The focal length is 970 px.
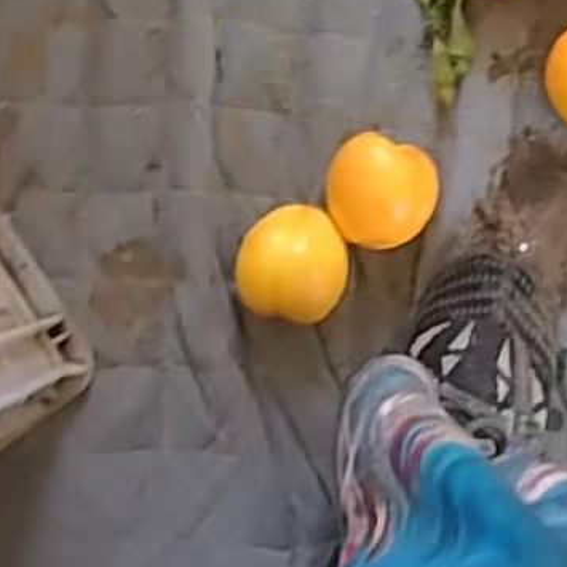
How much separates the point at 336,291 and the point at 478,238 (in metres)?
0.099

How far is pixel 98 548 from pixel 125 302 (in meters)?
0.146

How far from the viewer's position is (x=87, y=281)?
0.594 meters

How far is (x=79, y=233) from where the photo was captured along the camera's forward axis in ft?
1.952

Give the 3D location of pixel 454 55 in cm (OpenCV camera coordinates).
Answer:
(10.3, -13.8, 57.5)

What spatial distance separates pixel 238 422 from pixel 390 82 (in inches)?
8.85

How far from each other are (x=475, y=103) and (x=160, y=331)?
23.7cm

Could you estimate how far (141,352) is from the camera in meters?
0.603

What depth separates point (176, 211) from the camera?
22.41 inches

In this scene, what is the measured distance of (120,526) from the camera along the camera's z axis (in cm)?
60.7

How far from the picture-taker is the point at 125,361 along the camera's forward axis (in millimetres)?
600

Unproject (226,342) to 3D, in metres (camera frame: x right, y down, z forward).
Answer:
(-0.034, 0.034, 0.586)

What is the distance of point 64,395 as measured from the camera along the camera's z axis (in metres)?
0.586

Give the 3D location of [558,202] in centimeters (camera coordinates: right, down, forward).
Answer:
(16.7, -4.9, 58.2)

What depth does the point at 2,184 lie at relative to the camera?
58.6 centimetres

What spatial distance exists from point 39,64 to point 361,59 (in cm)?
19.5

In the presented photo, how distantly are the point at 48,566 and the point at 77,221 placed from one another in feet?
0.672

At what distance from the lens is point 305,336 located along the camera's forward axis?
0.598 m
